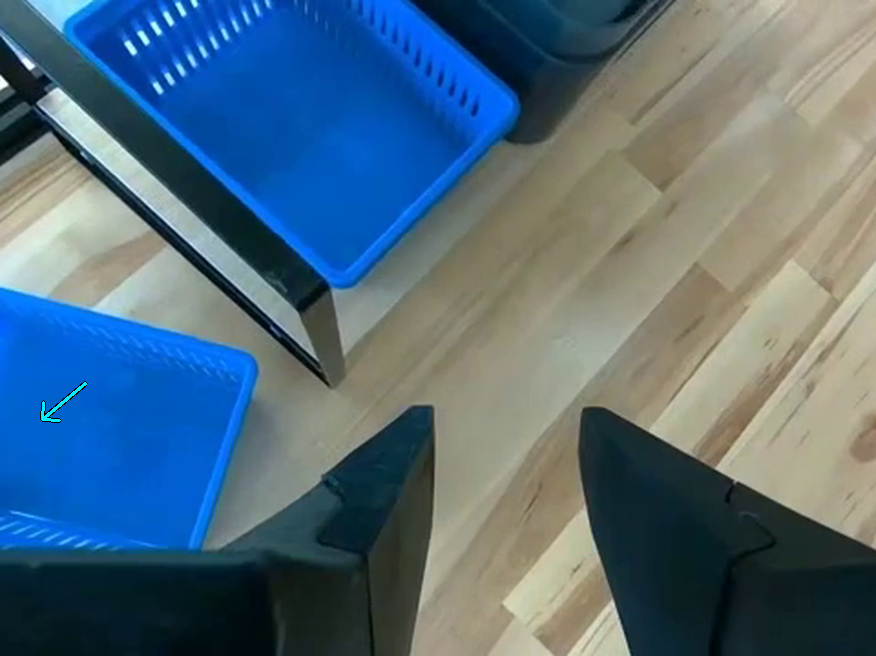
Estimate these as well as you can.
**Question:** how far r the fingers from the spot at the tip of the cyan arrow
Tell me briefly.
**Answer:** 29.6 cm, roughly.

